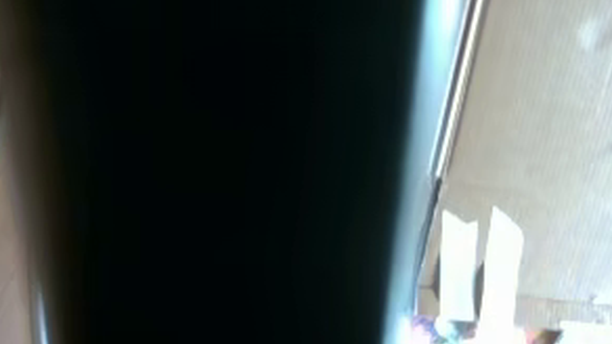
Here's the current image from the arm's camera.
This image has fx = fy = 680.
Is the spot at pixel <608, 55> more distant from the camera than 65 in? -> No.
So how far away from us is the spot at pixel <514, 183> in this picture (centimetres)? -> Around 104 cm.
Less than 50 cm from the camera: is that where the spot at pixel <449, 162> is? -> No.
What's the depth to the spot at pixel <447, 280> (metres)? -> The depth is 1.11 m.
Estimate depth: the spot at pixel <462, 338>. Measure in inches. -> Somewhere near 46 in.
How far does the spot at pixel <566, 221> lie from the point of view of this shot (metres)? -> Roughly 1.08 m from the viewpoint.
